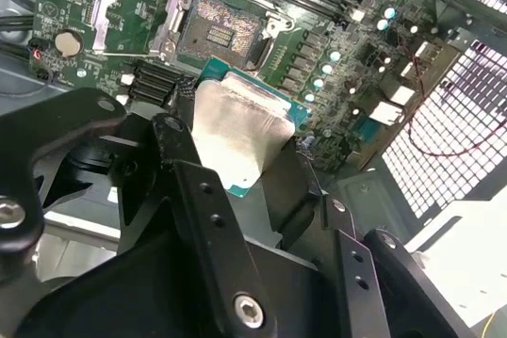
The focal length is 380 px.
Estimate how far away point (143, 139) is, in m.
0.108
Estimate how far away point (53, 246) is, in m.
0.421
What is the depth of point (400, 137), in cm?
30.4
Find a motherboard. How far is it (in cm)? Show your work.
Position in the image: (318, 9)
Edges: (32, 48), (440, 48)
Apparent span = 440 - 32 = 408 px
Actual span ≈ 31.8 cm
Depth = focal length · actual span / apparent span = 380 · 31.8 / 408 = 29.6 cm
